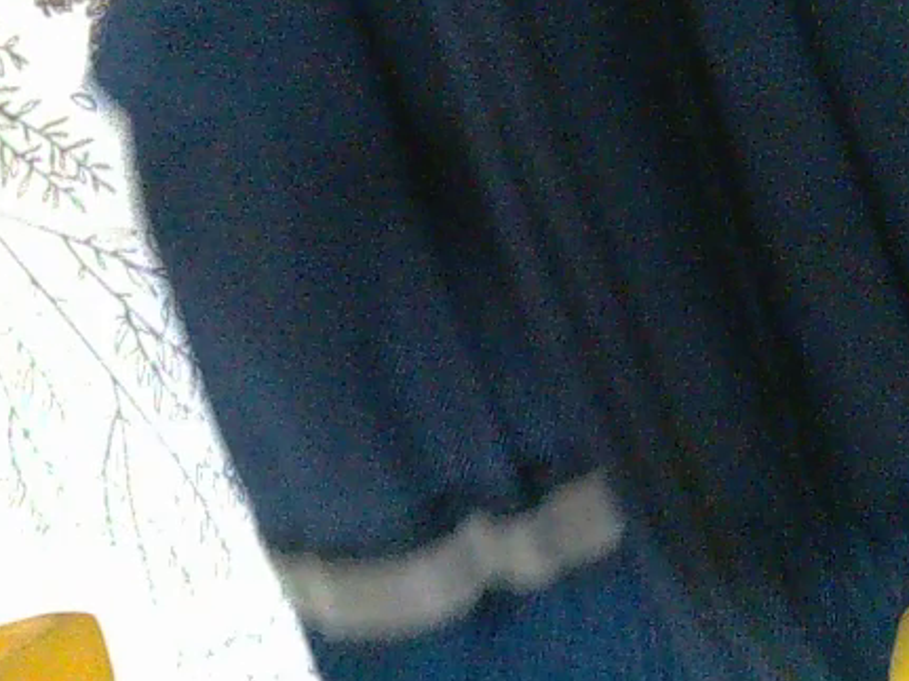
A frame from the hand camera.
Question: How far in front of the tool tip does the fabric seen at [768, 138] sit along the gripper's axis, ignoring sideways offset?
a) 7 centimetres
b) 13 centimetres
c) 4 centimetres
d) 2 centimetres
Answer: c

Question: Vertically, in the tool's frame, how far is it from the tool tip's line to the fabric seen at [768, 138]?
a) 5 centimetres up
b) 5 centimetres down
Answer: a

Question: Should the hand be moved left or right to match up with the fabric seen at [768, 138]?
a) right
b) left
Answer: a

